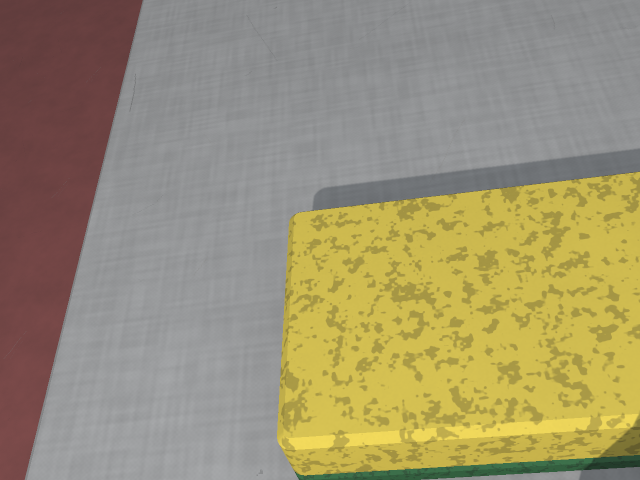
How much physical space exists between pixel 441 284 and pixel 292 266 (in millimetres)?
40

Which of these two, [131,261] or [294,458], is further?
[131,261]

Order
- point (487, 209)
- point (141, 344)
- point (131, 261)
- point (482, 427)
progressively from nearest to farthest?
point (482, 427), point (487, 209), point (141, 344), point (131, 261)

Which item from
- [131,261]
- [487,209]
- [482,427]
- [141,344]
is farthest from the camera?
[131,261]

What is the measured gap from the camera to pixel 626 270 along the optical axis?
175 millimetres

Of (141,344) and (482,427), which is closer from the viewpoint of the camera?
(482,427)

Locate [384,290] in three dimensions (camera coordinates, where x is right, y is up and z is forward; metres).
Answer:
(0.016, -0.013, 0.185)

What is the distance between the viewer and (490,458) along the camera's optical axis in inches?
6.55

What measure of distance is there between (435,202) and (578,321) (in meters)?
0.051

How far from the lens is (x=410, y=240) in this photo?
0.635 ft

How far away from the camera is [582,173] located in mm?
229

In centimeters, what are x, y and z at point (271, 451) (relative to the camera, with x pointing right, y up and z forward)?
(-1.3, -5.5, 19.0)

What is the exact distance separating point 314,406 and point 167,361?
0.209ft

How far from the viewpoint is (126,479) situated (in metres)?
0.193

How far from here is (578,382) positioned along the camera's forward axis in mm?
159

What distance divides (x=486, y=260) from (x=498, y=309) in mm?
15

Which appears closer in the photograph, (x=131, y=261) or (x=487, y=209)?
(x=487, y=209)

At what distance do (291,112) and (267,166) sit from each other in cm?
2.9

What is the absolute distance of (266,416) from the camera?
7.74 inches

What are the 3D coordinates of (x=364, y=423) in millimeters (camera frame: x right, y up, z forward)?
(10, -41, 163)

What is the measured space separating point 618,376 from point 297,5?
0.735 ft

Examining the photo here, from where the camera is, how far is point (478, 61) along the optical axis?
0.274 m

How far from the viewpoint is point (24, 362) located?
120.4 cm
